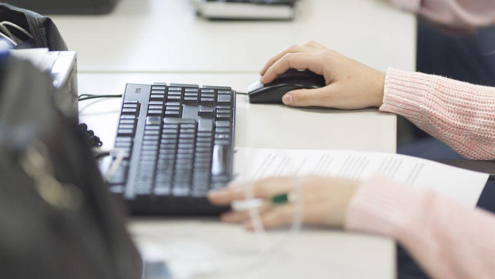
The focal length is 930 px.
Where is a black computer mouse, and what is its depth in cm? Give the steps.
Location: (284, 86)
Edge pixels: (248, 96), (322, 75)
Span in pixels = sqrt((322 - 248)**2 + (96 - 75)**2) = 77 px
True span ~ 9.8 cm
Depth = focal length * true span / span in pixels = 930 * 9.8 / 77 = 118.4 cm
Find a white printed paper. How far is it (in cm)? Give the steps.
Location: (360, 170)
Edge pixels: (234, 156), (486, 181)
Span in pixels = sqrt((486 - 234)**2 + (181 - 156)**2) = 253 px
True span ~ 28.3 cm
Depth = focal length * true span / span in pixels = 930 * 28.3 / 253 = 104.0 cm
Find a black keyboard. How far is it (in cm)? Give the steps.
Location: (174, 147)
Edge pixels: (150, 213), (196, 85)
Span in pixels = sqrt((196 - 150)**2 + (213 - 85)**2) = 136 px
True span ~ 14.8 cm
Depth = focal length * true span / span in pixels = 930 * 14.8 / 136 = 101.2 cm
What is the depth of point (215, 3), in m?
1.407
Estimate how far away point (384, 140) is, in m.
1.106
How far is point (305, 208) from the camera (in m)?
0.927
